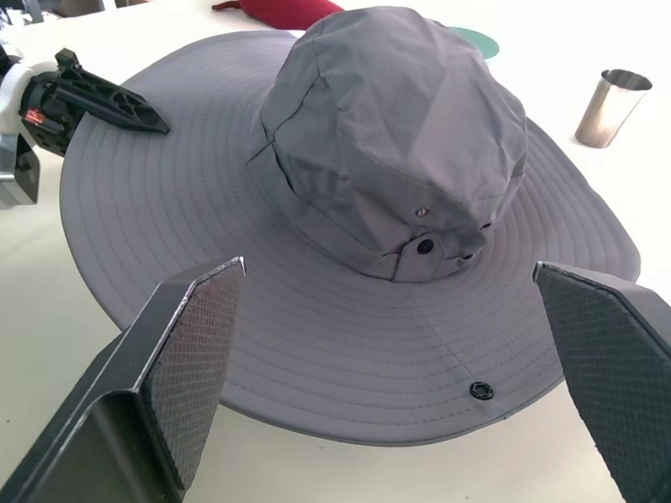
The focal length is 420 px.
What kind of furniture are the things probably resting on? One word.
Table
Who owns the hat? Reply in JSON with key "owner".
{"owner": "can't tell from the photo"}
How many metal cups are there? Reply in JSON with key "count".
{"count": 1}
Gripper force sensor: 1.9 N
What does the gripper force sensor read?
The gripper force sensor reads 1.9 N.
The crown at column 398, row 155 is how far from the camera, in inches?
5.9
